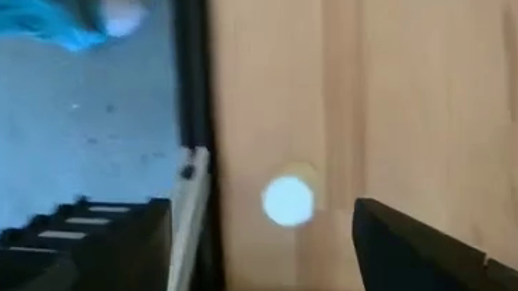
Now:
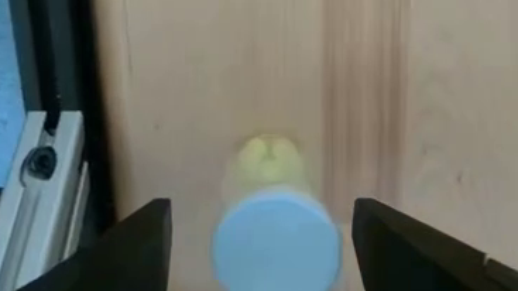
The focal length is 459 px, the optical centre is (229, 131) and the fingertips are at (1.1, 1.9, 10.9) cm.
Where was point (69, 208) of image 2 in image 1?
[199, 195]
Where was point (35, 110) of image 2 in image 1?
[186, 145]
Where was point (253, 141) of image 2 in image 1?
[292, 165]
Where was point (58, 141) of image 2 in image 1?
[196, 162]
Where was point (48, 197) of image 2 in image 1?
[191, 189]
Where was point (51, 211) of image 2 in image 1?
[193, 194]
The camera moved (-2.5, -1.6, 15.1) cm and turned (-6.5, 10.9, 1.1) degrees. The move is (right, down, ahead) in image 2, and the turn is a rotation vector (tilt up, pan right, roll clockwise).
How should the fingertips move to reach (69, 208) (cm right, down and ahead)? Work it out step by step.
Same point in image 1: (199, 195)
Lens distortion: small
Without the rotation = (199, 195) rotated by (6.5, -10.9, -1.1) degrees = (111, 145)
Disparity in y = 145 − 208 = -63 px
Pixels from centre = 145 − 131 = 14 px
Depth = (focal length × move down − pixels from centre × move ahead) / disparity = (459 × (-1.6) − 14 × 15.1) / (-63) = (-734.4 − 211.4) / (-63) = -945.8 / (-63) = 15.0 cm
Right of the camera = (x − centre x) × depth / focal length = (69 − 229) × 15.0 / 459 = -5.2 cm
Down from the camera = (y − centre y) × depth / focal length = (208 − 131) × 15.0 / 459 = 2.5 cm
Offset = (right, down, depth) − fingertips = (-5.2, 2.5, 15.0) − (1.1, 1.9, 10.9) = (-6.3, 0.6, 4.1) cm
Between the fingers? no
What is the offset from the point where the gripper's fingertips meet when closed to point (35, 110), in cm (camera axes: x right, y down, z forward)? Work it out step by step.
Same point in image 1: (186, 145)
Lens distortion: small
Without the rotation = (186, 145) rotated by (6.5, -10.9, -1.1) degrees = (95, 94)
Disparity in x = 95 − 35 = 60 px
Pixels from centre = 95 − 229 = -134 px
Depth = (focal length × move right − pixels from centre × move ahead) / disparity = (459 × (-2.5) − (-134) × 15.1) / 60 = (-1147.5 − (-2023.4)) / 60 = 875.9 / 60 = 14.6 cm
Right of the camera = (x − centre x) × depth / focal length = (35 − 229) × 14.6 / 459 = -6.2 cm
Down from the camera = (y − centre y) × depth / focal length = (110 − 131) × 14.6 / 459 = -0.7 cm
Offset = (right, down, depth) − fingertips = (-6.2, -0.7, 14.6) − (1.1, 1.9, 10.9) = (-7.3, -2.6, 3.7) cm
Between the fingers? no
